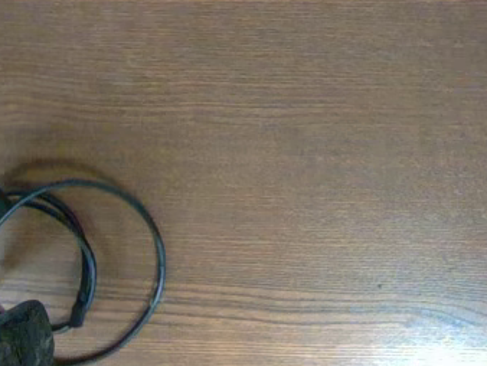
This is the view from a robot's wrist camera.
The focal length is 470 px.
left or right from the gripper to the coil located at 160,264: Left
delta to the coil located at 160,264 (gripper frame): Left 4.0 inches, then down 6.7 inches, then forward 10.0 inches
